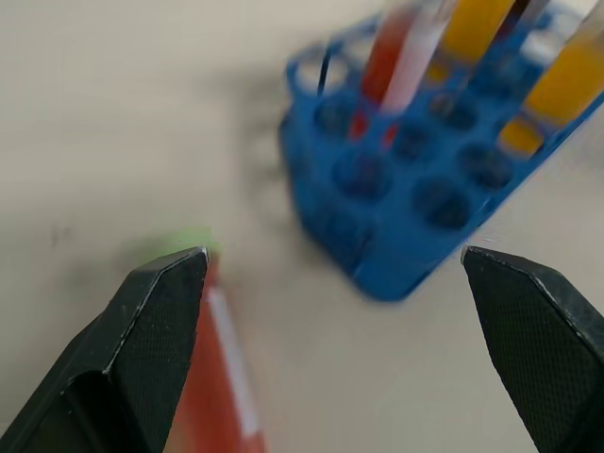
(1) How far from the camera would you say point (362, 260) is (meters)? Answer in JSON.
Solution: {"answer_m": 0.185}
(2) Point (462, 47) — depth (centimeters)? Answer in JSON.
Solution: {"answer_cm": 21.8}
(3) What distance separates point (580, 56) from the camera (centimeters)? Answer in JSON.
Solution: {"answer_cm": 17.1}
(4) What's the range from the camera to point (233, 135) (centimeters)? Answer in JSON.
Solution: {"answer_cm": 22.2}
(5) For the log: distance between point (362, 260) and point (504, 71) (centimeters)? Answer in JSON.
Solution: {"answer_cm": 15.4}
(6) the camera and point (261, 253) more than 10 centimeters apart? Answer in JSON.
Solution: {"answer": true}
